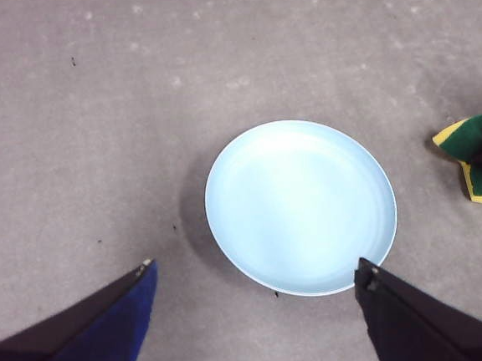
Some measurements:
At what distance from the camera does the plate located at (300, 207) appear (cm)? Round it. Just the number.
42
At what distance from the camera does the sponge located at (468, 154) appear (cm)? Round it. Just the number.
45
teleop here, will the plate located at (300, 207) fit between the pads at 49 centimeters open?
Yes
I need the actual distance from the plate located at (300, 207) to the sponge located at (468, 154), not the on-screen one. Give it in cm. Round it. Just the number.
21
